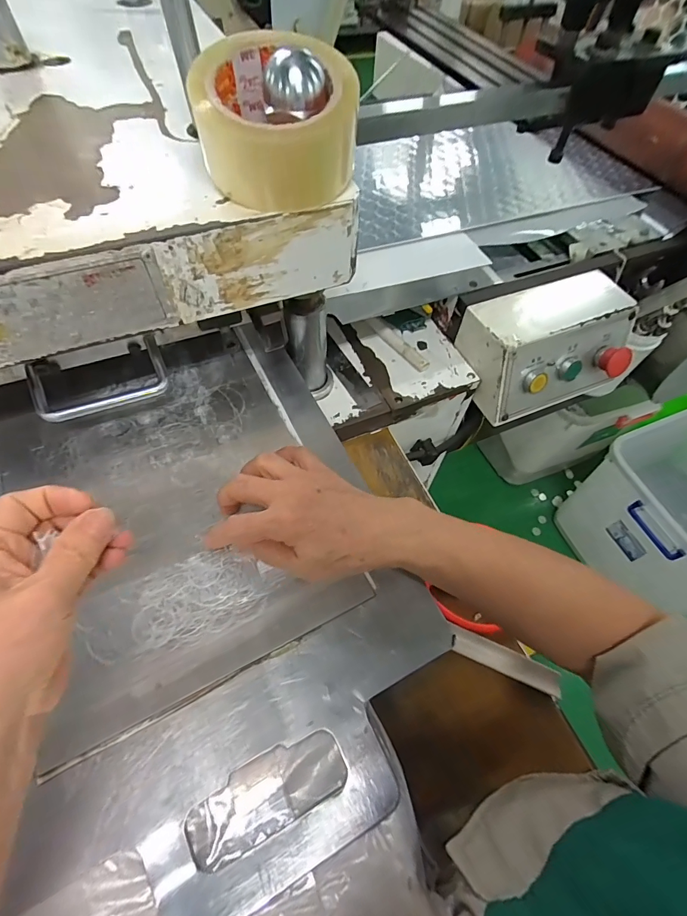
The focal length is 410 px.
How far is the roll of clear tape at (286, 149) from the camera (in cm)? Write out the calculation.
Edge pixels: (272, 30), (272, 213)
Physical span ≈ 12.4 cm
Apparent span = 213 − 30 = 183 px
Distance from the camera = focal length × physical span / apparent span = 410 × 12.4 / 183 = 27.8 cm
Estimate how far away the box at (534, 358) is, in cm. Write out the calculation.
Edge pixels: (465, 360), (636, 301)
Physical span ≈ 23.7 cm
Apparent span = √((636 − 465)² + (360 − 301)²) = 181 px
Distance from the camera = focal length × physical span / apparent span = 410 × 23.7 / 181 = 53.7 cm
